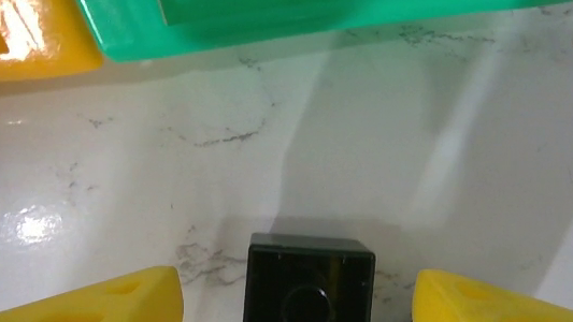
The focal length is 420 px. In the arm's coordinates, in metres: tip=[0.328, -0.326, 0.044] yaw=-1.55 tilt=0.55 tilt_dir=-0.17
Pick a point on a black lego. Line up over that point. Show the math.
Black lego: pixel (306, 306)
Where the gripper would land: (294, 280)
Error right in the image: about 0.003 m
Error up in the image: about -0.007 m
Image right, in the arm's axes = (cos(yaw), sin(yaw)) = (cos(-1.55), sin(-1.55)) = (0.021, -1.000)
Image up, in the arm's axes = (-sin(yaw), cos(yaw)) = (1.000, 0.021)
Move = error right * image right + error up * image up = 0.003 * (0.021, -1.000) + (-0.007) * (1.000, 0.021) = (-0.007, -0.003) m
Target = tip + move = (0.328, -0.326) + (-0.007, -0.003) = (0.321, -0.329) m
Length of the move = sqrt((-0.007)^2 + (-0.003)^2) = 0.008 m
Lined up before moving (within 0.02 m)? 0.008 < 0.02, so yes
